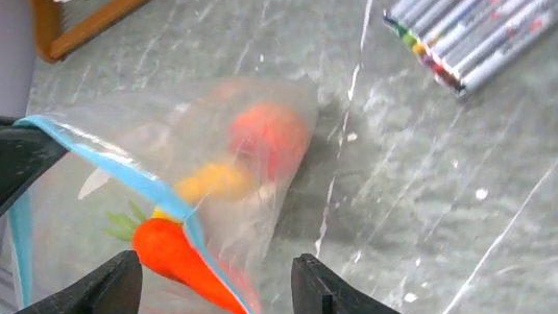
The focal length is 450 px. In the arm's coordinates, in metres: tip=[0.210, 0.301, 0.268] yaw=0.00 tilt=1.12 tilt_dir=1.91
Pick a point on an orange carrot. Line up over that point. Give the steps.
Orange carrot: pixel (167, 252)
Where the gripper would land: (411, 270)
Offset right in the image ≈ -0.130 m
Offset up in the image ≈ 0.012 m
Image right, in the arm's axes = (cos(yaw), sin(yaw)) = (cos(0.00), sin(0.00)) = (1.000, 0.000)
Image up, in the arm's axes = (-sin(yaw), cos(yaw)) = (0.000, 1.000)
Move = offset right × image right + offset up × image up = -0.130 × (1.000, 0.000) + 0.012 × (0.000, 1.000) = (-0.130, 0.012) m
Target = tip + move = (0.210, 0.301) + (-0.130, 0.012) = (0.080, 0.313) m
Distance to move = √((-0.130)² + 0.012²) = 0.131 m
Already lined up (within 0.02 m)? 0.131 ≥ 0.02, so no
